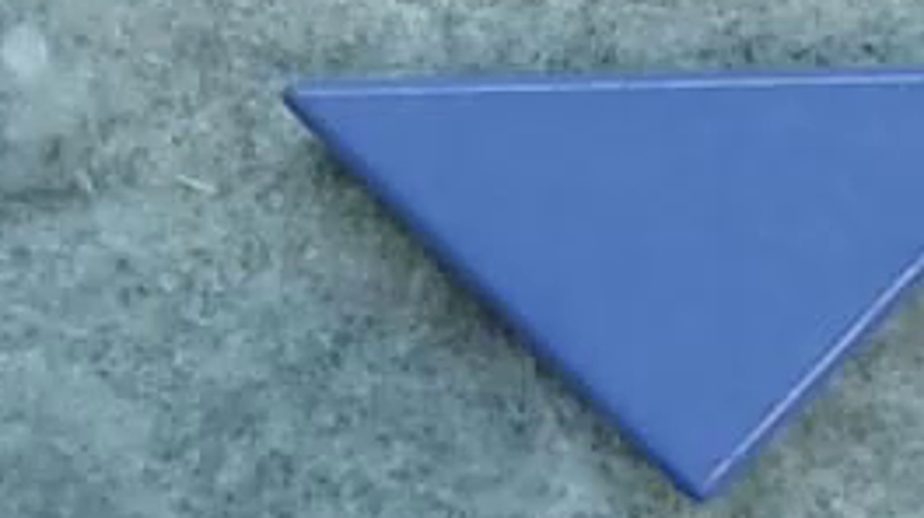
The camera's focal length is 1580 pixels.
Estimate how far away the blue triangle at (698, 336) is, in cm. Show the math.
Actual size ≈ 3.2 cm
Endpoints: (694, 74), (701, 498)
Size in the image = √((701 - 694)² + (498 - 74)²) = 424 px
Distance = focal length × actual size / size in the image = 1580 × 3.2 / 424 = 11.9 cm
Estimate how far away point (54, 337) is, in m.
0.129
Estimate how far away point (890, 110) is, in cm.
11.9
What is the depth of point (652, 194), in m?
0.118
